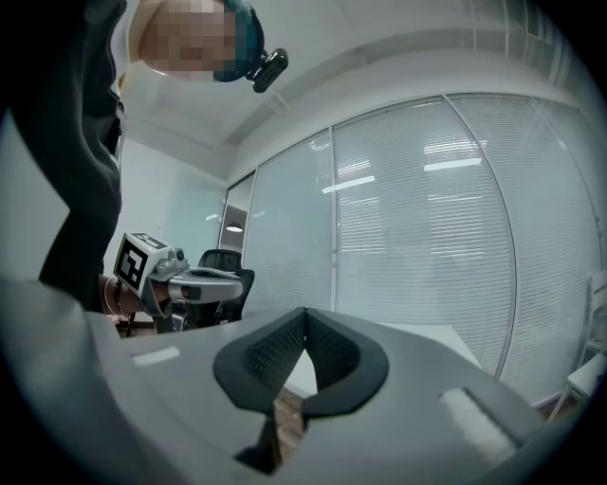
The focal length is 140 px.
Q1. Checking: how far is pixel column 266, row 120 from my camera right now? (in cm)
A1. Around 209.6 cm.

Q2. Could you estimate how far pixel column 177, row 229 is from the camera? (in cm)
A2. 169.9 cm, roughly.

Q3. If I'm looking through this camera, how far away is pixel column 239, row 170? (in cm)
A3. 218.0 cm from the camera.

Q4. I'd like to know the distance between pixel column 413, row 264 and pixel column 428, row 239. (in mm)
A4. 167 mm or so.

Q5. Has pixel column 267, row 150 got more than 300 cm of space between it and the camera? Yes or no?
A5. No.

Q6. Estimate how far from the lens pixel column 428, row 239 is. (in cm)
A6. About 65.1 cm.

